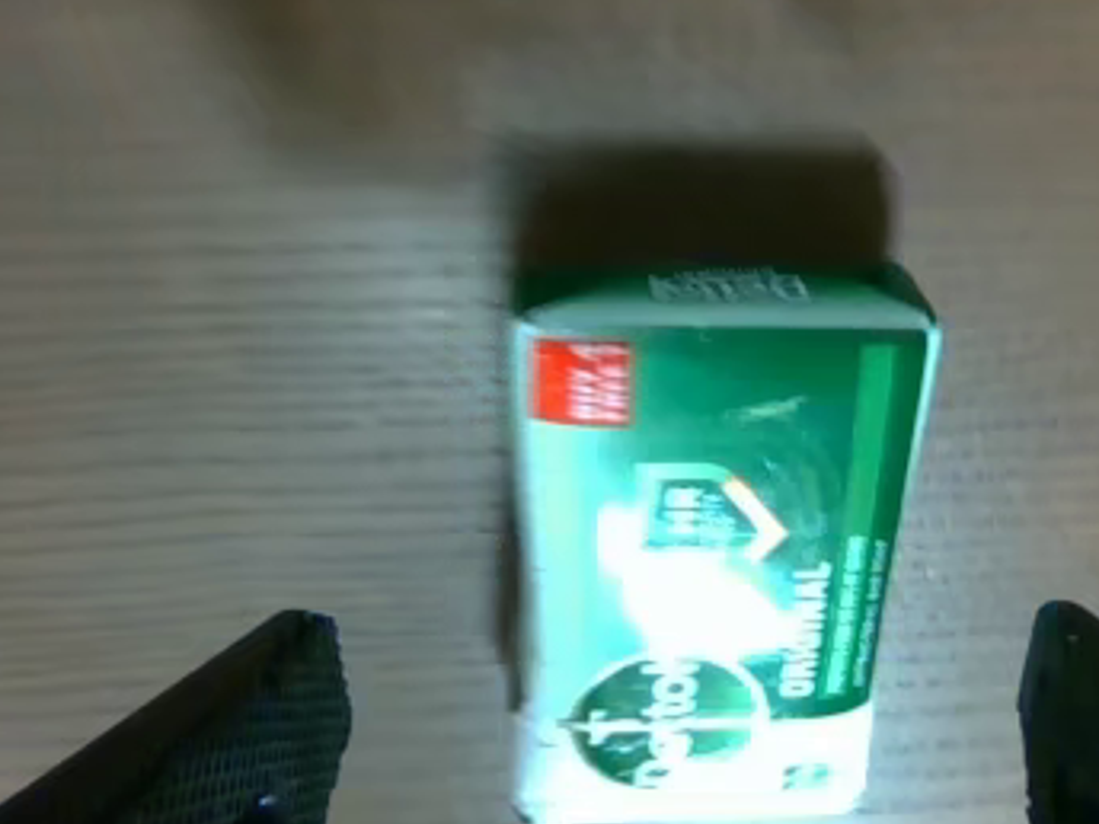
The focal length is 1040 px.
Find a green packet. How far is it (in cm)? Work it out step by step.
Location: (723, 388)
Edge pixels: (526, 546), (894, 543)
Span in the image = sqrt((894 - 526)^2 + (546 - 543)^2) = 368 px
Physical span: about 5.0 cm
Distance = focal length * physical span / span in the image = 1040 * 5.0 / 368 = 14.1 cm
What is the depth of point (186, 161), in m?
0.14
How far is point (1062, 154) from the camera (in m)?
0.15
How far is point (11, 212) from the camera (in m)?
0.14
